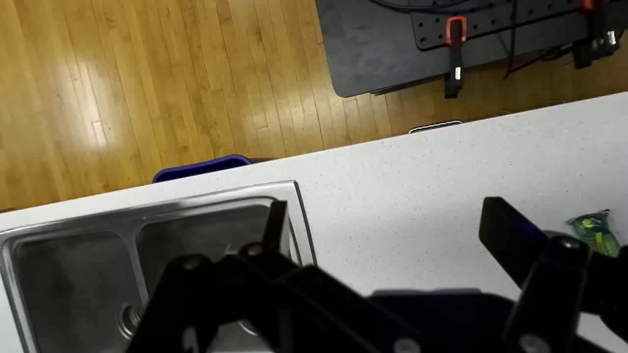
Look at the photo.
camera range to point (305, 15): 4.9 ft
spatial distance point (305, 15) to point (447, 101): 2.2 ft
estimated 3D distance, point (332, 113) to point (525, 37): 3.3 ft
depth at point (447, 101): 4.6 ft
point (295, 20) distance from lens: 4.9 ft
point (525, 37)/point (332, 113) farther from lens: Point (332, 113)
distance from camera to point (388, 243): 2.1 ft
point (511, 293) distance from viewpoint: 2.0 ft
